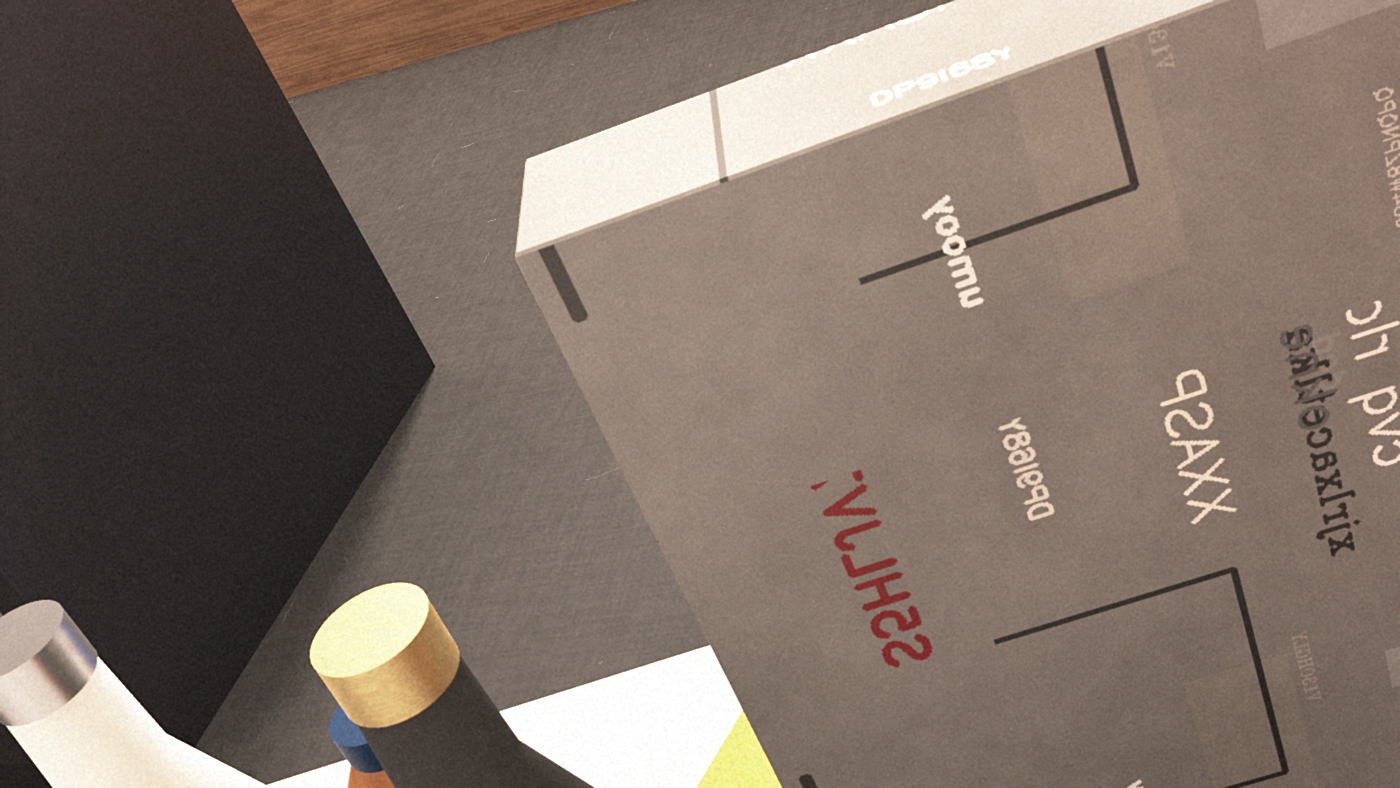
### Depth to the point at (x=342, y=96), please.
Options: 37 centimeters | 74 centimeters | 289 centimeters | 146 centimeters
146 centimeters

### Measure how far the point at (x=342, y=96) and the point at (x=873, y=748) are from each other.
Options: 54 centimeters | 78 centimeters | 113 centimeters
113 centimeters

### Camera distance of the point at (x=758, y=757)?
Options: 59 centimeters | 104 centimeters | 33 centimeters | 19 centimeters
59 centimeters

